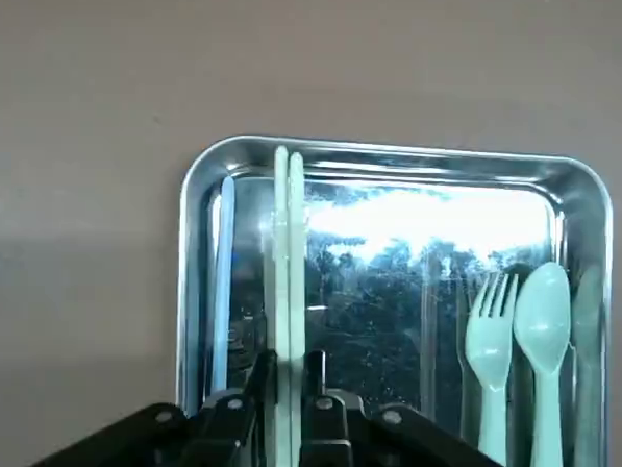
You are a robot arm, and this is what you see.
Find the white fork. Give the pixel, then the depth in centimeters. column 488, row 346, 19.8 centimetres
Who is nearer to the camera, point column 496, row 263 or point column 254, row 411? point column 254, row 411
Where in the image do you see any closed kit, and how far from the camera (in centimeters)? Not in frame
